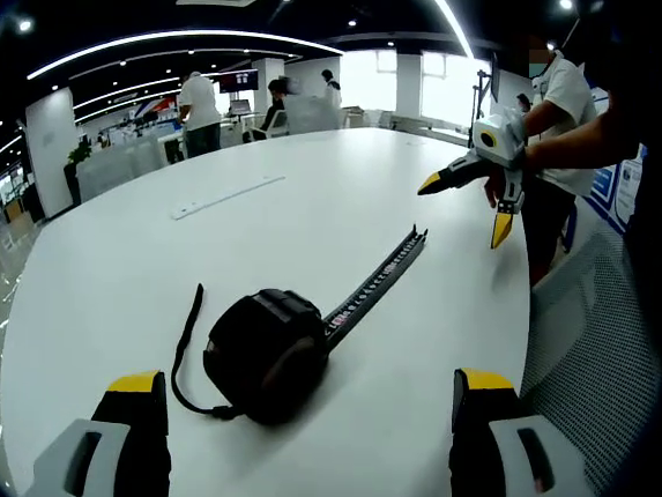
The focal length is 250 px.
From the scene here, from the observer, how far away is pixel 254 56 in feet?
16.276

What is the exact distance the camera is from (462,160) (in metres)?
0.340

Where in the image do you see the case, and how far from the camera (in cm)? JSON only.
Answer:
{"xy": [268, 348], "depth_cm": 12.0}

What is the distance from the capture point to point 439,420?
14.4 cm

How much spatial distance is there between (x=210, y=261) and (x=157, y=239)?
0.479 feet

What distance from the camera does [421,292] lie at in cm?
26.6

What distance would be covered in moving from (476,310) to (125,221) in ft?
2.207

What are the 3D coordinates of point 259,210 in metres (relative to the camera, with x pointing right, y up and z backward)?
(-0.131, 0.069, -0.431)

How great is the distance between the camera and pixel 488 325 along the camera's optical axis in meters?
0.221

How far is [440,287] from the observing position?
0.273 m

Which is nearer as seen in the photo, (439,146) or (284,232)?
(284,232)

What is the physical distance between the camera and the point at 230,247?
33.0cm

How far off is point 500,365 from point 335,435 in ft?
0.555

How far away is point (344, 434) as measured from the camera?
0.140 m

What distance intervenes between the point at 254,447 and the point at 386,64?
654.0 cm

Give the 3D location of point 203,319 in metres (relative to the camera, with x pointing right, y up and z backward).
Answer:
(-0.131, -0.074, -0.222)

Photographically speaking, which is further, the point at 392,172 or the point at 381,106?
the point at 381,106

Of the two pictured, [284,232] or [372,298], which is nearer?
[372,298]
